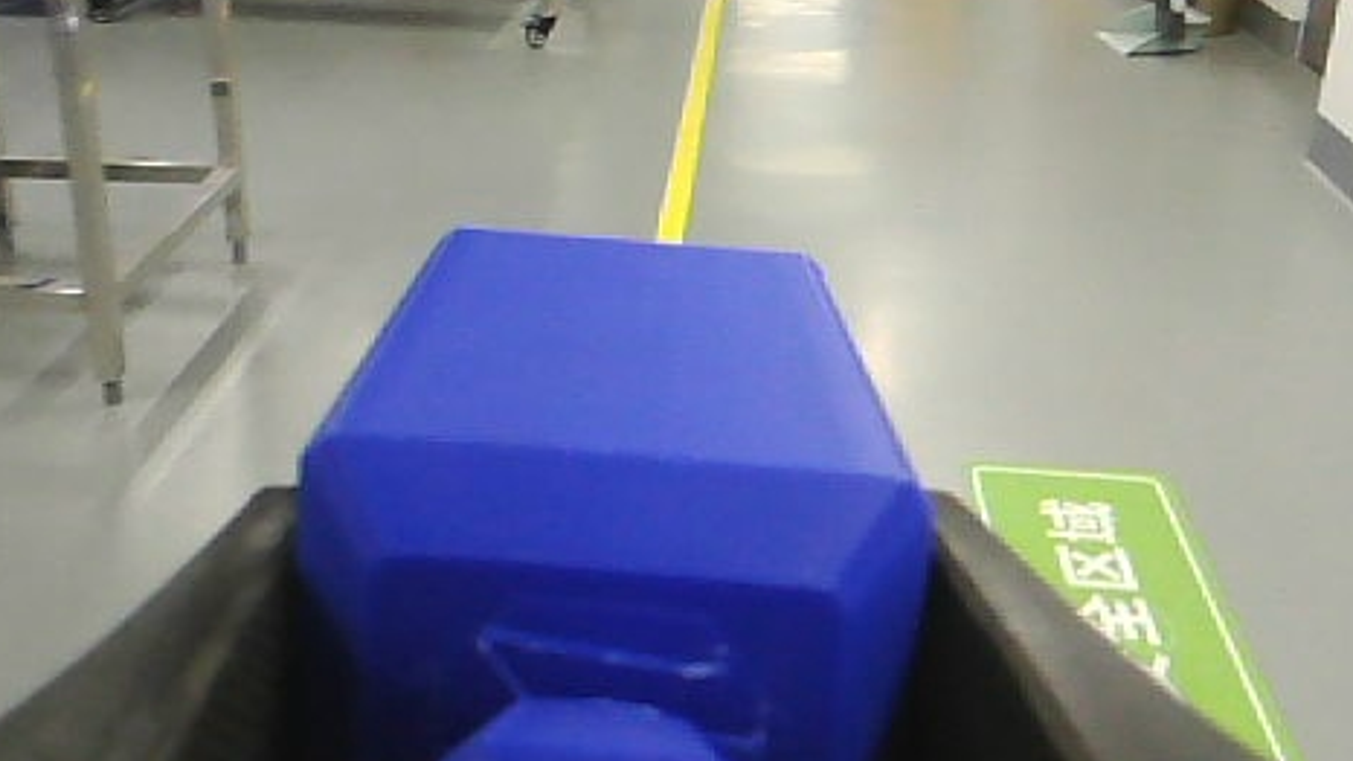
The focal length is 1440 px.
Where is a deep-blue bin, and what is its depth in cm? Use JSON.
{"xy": [608, 471], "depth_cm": 10.3}
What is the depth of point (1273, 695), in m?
1.65
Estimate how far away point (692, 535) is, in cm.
9.5
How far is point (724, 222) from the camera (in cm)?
298.8
